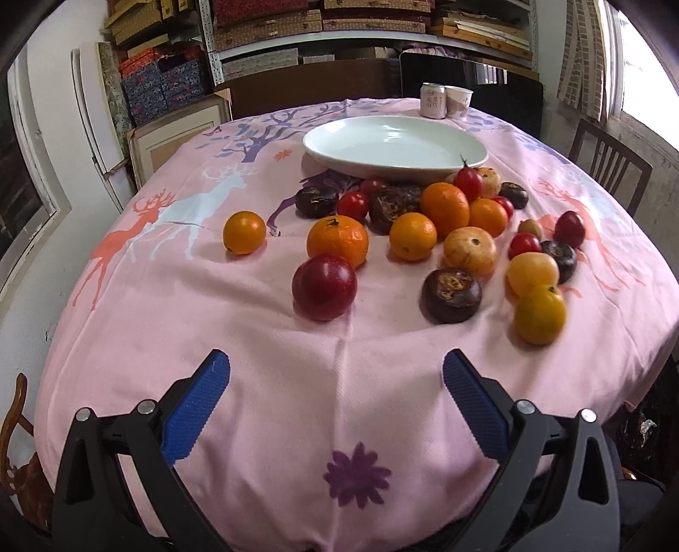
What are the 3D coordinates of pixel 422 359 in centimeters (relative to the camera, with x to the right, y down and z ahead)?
(4.3, 4.0, 12.2)

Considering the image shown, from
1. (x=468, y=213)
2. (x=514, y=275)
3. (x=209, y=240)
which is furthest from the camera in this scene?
(x=209, y=240)

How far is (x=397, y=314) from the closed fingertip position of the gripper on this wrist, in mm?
54

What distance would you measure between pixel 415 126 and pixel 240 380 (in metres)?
0.451

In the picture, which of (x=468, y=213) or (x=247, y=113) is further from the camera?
(x=247, y=113)

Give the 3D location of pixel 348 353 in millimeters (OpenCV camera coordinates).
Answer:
(6, 37, 128)

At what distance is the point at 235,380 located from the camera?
13.7 cm

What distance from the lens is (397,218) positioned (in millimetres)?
191

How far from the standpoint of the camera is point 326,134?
36.1 cm

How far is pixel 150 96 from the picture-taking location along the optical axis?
0.921 meters

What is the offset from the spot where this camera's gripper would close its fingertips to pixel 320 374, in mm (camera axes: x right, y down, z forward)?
(-7, 13, -5)

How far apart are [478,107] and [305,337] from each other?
5.091ft

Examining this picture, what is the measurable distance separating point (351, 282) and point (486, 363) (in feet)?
0.303

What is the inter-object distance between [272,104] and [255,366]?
133.7cm

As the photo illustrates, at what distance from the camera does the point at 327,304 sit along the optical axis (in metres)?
0.152

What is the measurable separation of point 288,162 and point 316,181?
0.277 ft

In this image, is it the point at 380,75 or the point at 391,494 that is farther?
the point at 380,75

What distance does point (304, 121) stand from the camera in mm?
535

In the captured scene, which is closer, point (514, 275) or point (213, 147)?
point (514, 275)

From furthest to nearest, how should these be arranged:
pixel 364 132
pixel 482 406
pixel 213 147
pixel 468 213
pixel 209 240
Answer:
pixel 213 147, pixel 364 132, pixel 209 240, pixel 468 213, pixel 482 406

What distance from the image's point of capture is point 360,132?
15.29 inches

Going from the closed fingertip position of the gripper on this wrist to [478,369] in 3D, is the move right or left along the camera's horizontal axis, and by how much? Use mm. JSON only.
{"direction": "right", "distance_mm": 76}

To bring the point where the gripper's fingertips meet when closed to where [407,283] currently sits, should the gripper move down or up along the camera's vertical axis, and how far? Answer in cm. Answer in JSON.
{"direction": "up", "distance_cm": 3.2}

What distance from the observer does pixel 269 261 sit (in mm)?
210

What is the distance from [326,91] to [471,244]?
4.203ft

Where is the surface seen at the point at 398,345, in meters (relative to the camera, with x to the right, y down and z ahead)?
(0.033, 0.034, 0.130)

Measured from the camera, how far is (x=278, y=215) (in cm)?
25.8
